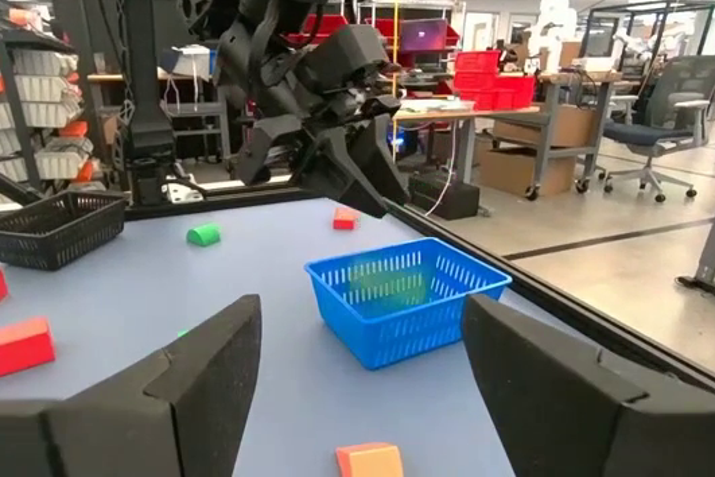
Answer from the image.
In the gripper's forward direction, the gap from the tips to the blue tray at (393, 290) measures 12 in.
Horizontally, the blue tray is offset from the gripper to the right.
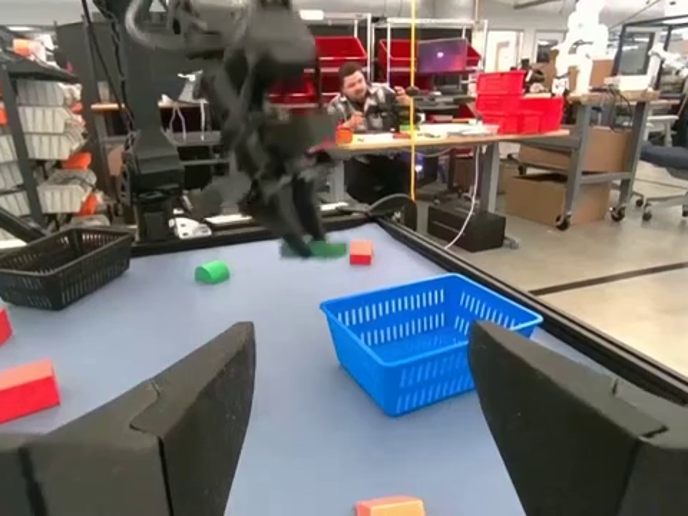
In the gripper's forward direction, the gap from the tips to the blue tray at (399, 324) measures 11 in.
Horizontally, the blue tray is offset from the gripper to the right.
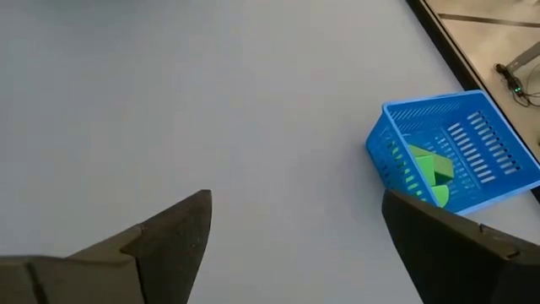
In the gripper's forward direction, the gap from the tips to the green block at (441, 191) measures 5 in.
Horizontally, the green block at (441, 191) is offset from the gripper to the right.
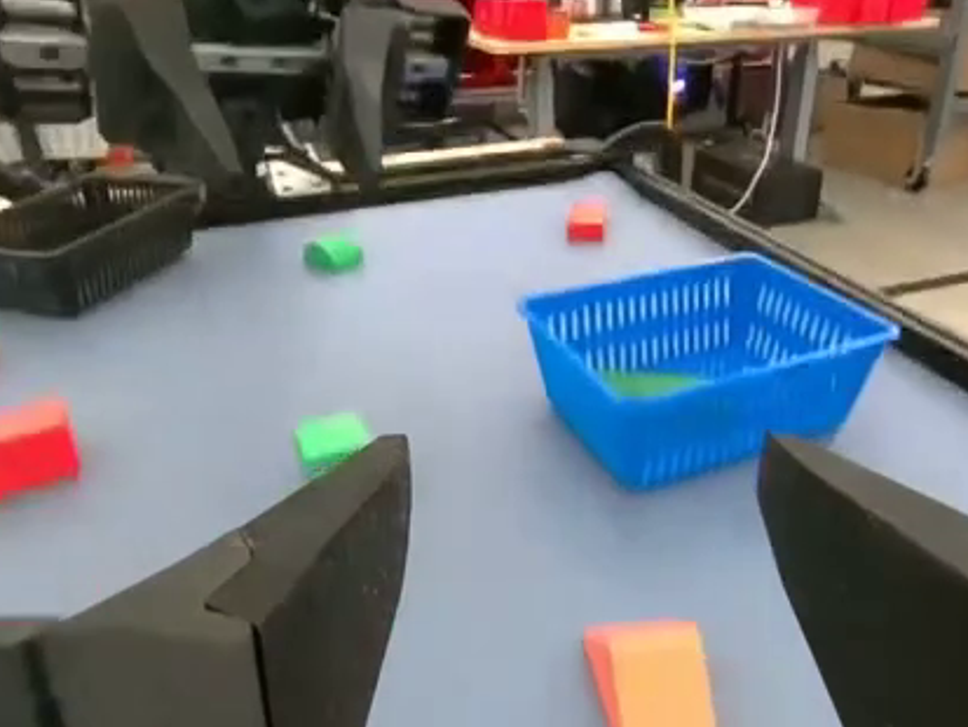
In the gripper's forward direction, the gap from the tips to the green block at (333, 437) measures 8 in.
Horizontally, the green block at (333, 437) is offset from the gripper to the left.
